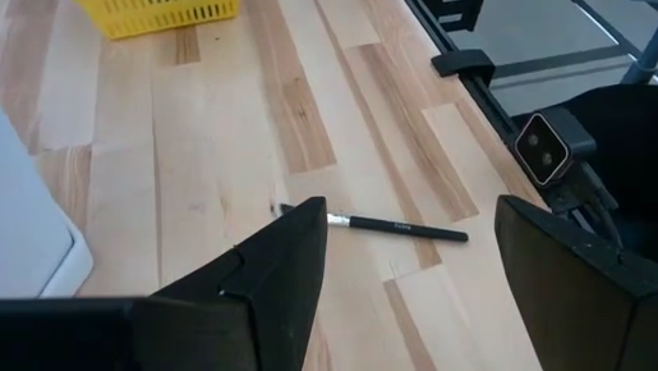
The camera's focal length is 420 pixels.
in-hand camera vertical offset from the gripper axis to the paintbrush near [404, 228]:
down: 9.9 cm
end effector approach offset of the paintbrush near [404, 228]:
15.7 cm
